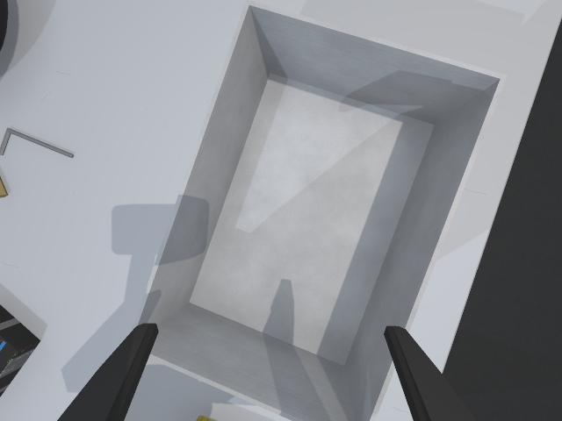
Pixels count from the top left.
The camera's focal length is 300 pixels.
the surface at (352, 250) camera range (centimeters)	25
d(the surface at (235, 284), the hex key seen at (31, 139)) (centimeters)	24
further back: the surface at (449, 45) or the surface at (348, 36)	surface at (449, 45)
